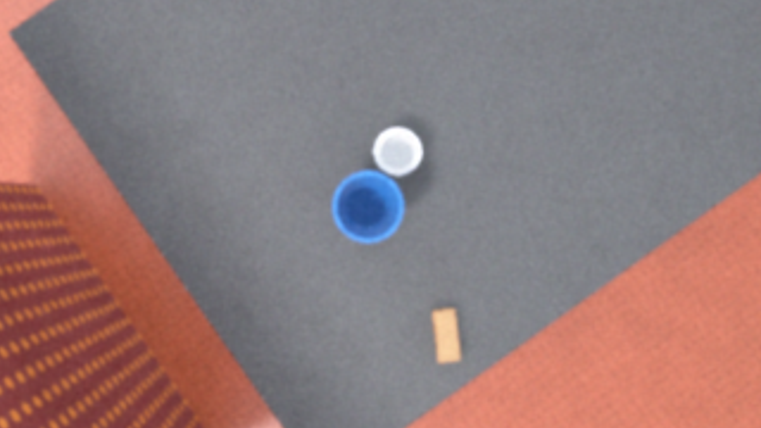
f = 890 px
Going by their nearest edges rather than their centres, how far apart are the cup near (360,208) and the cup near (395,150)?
13 mm
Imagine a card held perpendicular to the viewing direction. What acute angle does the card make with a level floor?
3 degrees
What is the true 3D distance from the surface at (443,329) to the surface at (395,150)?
186 mm
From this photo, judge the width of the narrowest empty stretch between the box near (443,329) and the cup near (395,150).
141 mm
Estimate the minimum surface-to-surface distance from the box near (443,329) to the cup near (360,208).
99 mm
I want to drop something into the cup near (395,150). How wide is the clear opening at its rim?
37 mm
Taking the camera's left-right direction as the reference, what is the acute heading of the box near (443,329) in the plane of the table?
84 degrees
